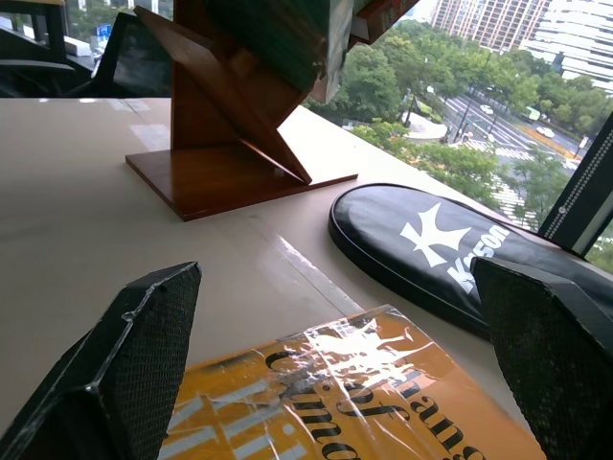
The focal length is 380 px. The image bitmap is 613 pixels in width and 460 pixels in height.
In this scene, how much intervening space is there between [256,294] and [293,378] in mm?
100

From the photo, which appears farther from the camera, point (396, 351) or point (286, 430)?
point (396, 351)

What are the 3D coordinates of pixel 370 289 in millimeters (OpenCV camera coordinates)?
(62, 54, 338)

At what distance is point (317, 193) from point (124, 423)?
0.434m

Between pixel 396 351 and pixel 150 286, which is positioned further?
pixel 396 351

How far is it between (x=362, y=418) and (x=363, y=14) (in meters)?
0.351

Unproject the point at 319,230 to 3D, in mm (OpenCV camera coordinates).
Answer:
(20, 0, 409)

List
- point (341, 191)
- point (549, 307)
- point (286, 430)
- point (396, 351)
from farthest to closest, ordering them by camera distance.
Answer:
1. point (341, 191)
2. point (396, 351)
3. point (286, 430)
4. point (549, 307)

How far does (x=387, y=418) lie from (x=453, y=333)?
0.126 metres

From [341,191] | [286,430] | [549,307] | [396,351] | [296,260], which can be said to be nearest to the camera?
[549,307]

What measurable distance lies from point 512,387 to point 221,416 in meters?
0.158

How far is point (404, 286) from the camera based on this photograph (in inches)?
12.91

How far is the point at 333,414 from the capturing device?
0.677ft

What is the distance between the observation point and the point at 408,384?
0.230m

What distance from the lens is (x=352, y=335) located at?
26.0 centimetres

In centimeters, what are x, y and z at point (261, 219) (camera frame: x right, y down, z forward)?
(-4.2, -1.1, 40.8)

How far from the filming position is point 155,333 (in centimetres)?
7.4

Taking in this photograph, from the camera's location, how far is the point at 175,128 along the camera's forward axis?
0.482 meters

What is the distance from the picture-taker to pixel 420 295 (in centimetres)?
32.0

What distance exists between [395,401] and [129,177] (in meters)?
0.369

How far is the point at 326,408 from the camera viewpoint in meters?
0.208

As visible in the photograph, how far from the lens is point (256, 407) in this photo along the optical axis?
20.3 cm

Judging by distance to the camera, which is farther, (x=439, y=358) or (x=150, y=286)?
(x=439, y=358)
